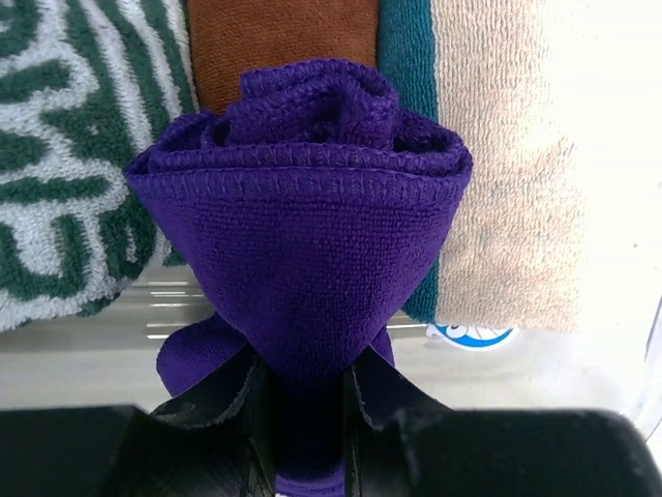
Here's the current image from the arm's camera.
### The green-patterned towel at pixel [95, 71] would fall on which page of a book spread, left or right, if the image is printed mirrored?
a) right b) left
a) right

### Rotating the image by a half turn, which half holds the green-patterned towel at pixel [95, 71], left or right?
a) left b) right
b) right

